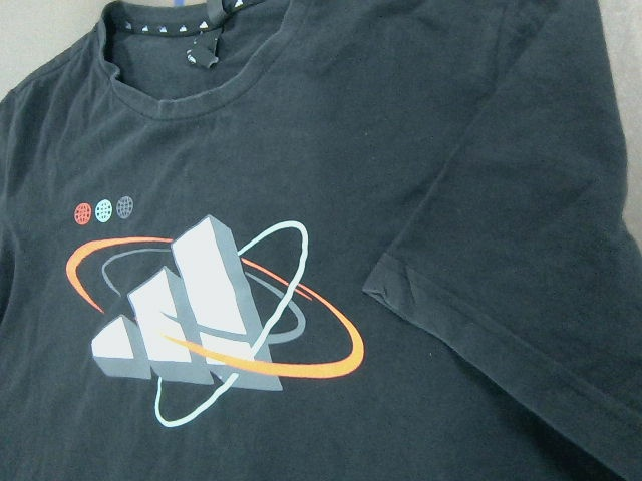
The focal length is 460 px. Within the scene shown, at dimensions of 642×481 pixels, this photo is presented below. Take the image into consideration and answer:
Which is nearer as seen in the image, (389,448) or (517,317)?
(517,317)

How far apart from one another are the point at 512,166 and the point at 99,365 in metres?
0.31

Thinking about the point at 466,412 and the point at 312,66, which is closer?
the point at 466,412

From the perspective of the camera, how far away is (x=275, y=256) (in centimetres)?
29.9

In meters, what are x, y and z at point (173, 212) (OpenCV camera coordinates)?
(-0.109, -0.019, 0.339)

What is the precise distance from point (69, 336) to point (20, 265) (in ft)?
0.28

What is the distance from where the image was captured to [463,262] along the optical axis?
24.4 centimetres

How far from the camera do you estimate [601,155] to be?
0.22m

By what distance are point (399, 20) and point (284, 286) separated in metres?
0.18

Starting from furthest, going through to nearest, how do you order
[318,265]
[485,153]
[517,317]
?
[318,265], [485,153], [517,317]

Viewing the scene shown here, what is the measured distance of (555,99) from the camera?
0.783 feet

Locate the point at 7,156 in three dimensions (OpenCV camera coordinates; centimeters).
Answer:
(-28.9, -7.6, 42.5)

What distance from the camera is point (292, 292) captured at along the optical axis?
29.0 centimetres

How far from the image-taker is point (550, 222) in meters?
0.23

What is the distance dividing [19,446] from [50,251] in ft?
0.52

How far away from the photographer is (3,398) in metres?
0.38

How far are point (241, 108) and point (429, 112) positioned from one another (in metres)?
0.13

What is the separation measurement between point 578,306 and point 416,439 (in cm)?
10.7

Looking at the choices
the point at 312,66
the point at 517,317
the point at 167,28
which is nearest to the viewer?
the point at 517,317

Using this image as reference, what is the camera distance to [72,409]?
0.35 meters

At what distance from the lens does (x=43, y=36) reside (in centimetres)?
43.5

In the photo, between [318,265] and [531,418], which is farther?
[318,265]

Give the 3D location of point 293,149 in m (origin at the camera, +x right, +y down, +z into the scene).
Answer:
(-0.019, -0.059, 0.305)
